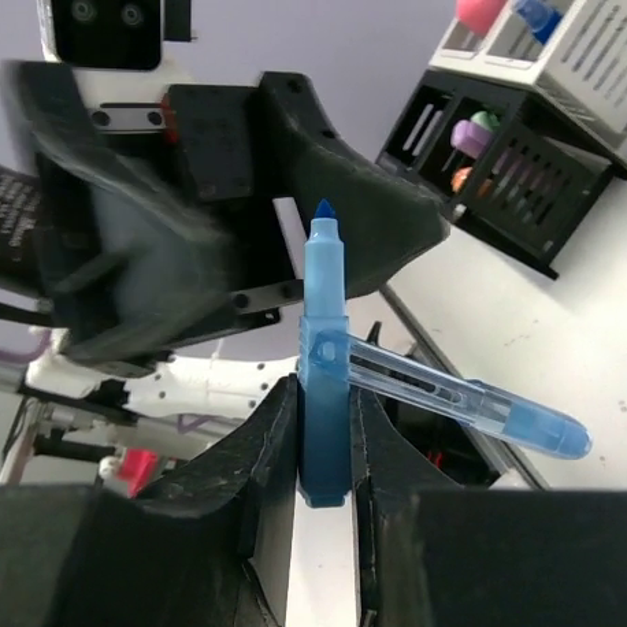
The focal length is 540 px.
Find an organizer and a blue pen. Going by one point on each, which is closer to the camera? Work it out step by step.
Organizer: at (616, 55), depth ≈ 39.8 cm
Blue pen: at (325, 466), depth ≈ 12.8 cm
Comparison: 12.8 < 39.8
Closer to the camera: blue pen
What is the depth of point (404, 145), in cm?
56.1
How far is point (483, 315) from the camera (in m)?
0.541
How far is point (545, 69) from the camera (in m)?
0.381
